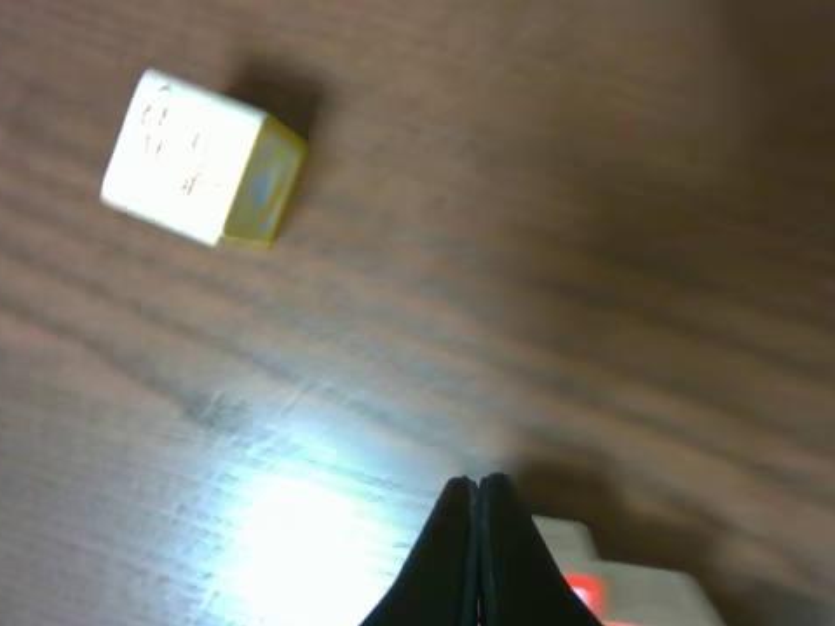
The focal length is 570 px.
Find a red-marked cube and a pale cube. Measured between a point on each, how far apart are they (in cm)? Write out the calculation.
Red-marked cube: pixel (626, 591), depth ≈ 14.1 cm
Pale cube: pixel (203, 157), depth ≈ 12.7 cm
Difference in the image plane ≈ 14.5 cm
Depth difference = 14.1 - 12.7 = 1.4 cm
Straight-line distance = √(difference in the image plane² + depth difference²) = √(14.5² + 1.4²) = 14.6 cm
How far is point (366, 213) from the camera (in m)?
0.156
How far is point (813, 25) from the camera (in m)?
0.148
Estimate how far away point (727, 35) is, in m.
0.149
